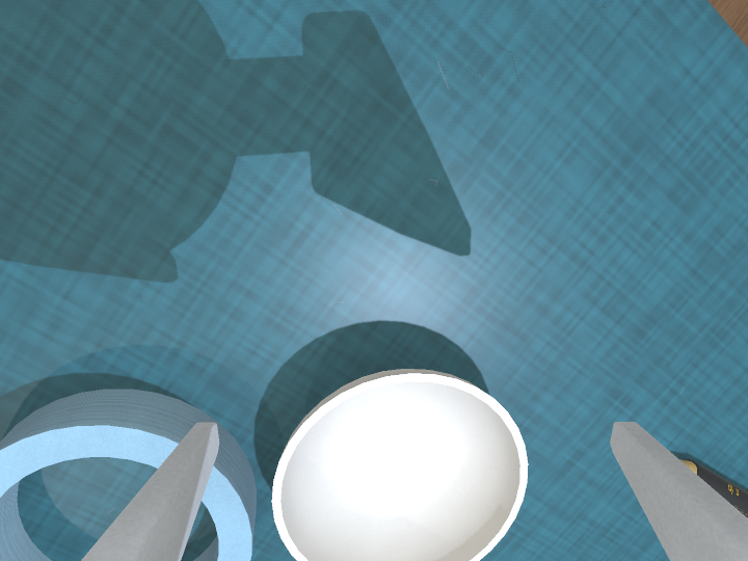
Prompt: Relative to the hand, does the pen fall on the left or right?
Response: right

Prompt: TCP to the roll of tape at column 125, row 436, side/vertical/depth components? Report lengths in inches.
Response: left: 3.5 inches, down: 1.1 inches, forward: 1.4 inches

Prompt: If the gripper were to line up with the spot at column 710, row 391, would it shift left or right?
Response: right

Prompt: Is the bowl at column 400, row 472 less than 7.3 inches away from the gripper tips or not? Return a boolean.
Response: true

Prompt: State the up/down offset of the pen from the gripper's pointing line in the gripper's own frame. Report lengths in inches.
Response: down: 3.6 inches

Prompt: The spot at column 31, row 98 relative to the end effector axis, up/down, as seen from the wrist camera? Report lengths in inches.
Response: up: 2.9 inches

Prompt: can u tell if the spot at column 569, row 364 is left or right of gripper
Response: right

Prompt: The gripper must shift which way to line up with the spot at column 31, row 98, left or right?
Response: left

